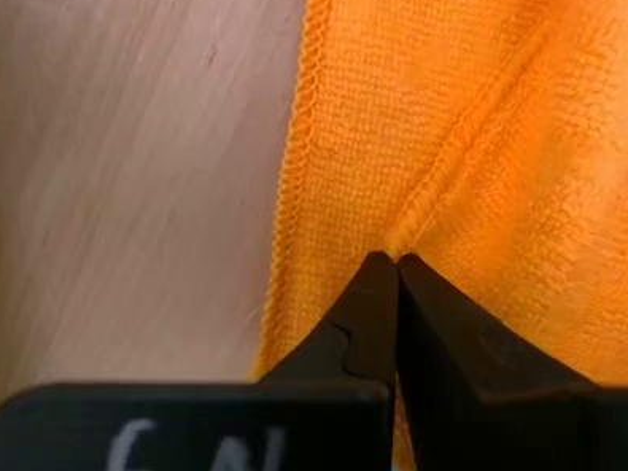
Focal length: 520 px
Query: Before grasping the orange towel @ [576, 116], should you move the gripper right? True or false?
Result: true
Query: How much approach distance remains between the fingertips and the orange towel? Answer in m. Just the number.
Result: 0.007
Query: For the gripper to line up with the orange towel, what vertical move in the end effector's frame is needed? Answer in m. Just the number. Use signs: + is down.
Result: -0.035
